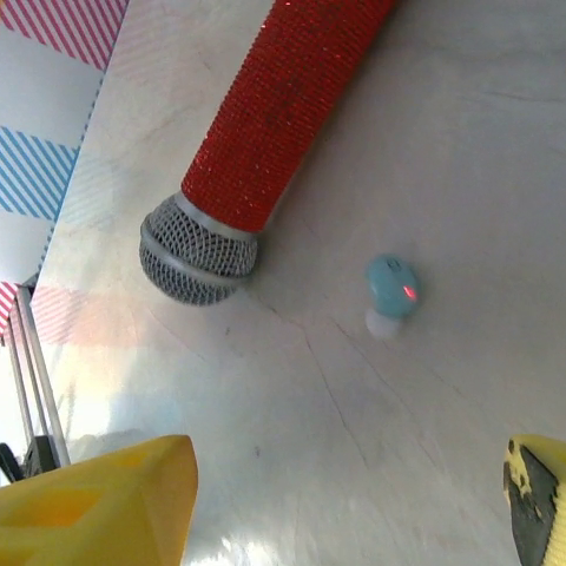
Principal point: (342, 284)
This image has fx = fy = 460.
Q: Please provide the x, y, z coordinates, in cm, of the red cylinder in a frame centered at the closed fingertips of the gripper and aligned with the camera (x forward, y left, z up).
A: (7.5, 1.3, 12.1)
Q: Find the displacement vector from the gripper fingertips to the pale blue-green earbud, in cm, with components along the camera axes, x forward, y left, z up.
A: (5.8, -1.5, 3.5)
